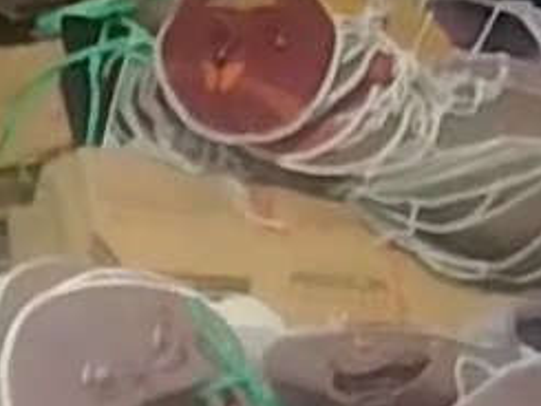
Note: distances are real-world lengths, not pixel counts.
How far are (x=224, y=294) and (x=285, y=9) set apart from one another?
34.1 cm

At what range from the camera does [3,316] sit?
855mm

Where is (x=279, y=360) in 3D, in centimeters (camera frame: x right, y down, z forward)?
(0.6, 10.3, 89.4)

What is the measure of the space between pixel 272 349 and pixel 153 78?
0.428 metres

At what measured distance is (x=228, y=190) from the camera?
3.889 feet

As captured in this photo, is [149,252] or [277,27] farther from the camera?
[277,27]

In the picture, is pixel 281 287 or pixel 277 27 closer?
pixel 281 287

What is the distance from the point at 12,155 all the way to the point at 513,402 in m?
0.652

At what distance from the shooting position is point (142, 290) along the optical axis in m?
0.865

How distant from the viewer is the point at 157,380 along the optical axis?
80.3 centimetres

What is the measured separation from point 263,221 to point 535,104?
28.7 cm

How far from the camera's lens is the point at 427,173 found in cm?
115.8

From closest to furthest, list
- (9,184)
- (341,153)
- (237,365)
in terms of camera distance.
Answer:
(237,365) < (341,153) < (9,184)

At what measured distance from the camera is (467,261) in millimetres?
1128

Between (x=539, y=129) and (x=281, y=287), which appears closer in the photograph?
(x=281, y=287)

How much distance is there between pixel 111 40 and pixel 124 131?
0.097 m

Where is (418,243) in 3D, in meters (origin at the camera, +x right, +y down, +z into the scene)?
(0.122, 0.034, 1.136)

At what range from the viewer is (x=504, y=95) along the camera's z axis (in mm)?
1257

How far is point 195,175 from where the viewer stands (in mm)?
1198

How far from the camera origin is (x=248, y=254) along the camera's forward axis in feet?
3.636

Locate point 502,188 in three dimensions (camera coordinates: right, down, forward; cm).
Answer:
(18.9, -1.1, 112.2)

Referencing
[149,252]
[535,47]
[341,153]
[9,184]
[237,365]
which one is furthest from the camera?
[535,47]

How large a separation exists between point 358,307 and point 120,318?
11.53 inches
